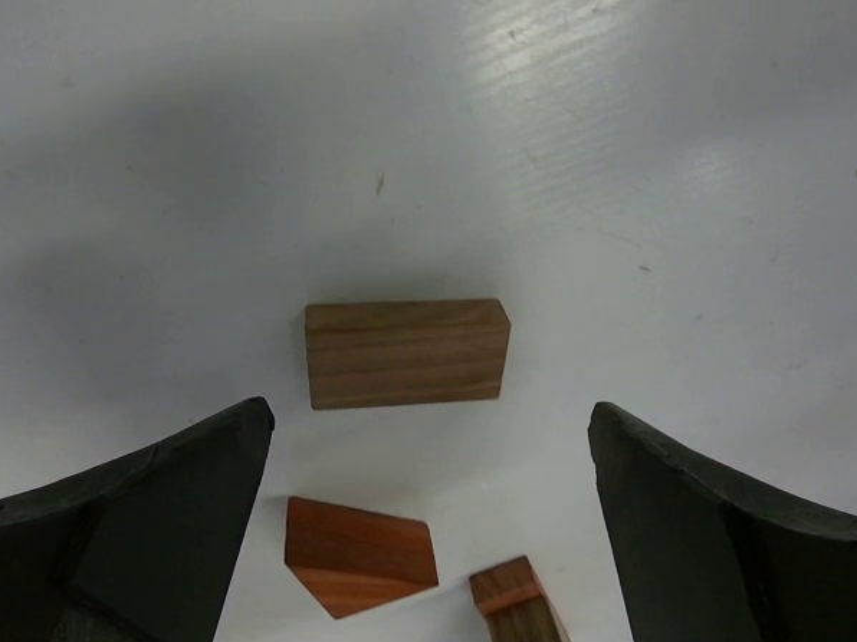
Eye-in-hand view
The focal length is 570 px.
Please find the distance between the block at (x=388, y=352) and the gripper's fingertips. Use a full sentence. Right now, the block at (x=388, y=352) is 0.024 m from the gripper tips.
